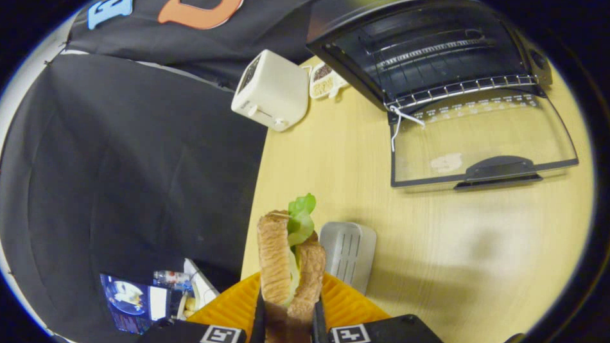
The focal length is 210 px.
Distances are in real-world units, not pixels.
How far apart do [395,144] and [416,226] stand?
141 mm

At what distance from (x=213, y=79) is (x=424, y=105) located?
2.600 feet

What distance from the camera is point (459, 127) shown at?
0.728ft

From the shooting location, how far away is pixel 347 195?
336 millimetres

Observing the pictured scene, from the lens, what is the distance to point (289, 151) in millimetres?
507

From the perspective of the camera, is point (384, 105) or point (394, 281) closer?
point (394, 281)

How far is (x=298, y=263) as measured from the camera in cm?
10.5

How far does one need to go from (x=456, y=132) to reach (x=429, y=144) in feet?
0.157

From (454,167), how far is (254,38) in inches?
27.76

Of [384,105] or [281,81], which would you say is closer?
[384,105]

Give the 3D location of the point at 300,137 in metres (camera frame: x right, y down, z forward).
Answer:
(-0.011, -0.094, 0.494)

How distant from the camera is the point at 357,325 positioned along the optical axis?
0.192ft

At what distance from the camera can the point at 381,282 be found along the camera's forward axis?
22.9 cm

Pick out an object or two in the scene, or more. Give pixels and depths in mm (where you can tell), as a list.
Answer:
- black toaster oven (425, 46)
- light wooden table (450, 246): 186 mm
- small dish (325, 80): 461 mm
- white pop-up toaster (271, 90): 397 mm
- sandwich (287, 264): 98 mm
- orange ribbed tray (345, 307): 80 mm

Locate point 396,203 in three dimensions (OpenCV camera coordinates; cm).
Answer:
(12.9, 4.9, 26.6)

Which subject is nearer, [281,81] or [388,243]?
[388,243]

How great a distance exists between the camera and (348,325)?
6.5 centimetres

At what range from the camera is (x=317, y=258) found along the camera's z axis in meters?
0.107
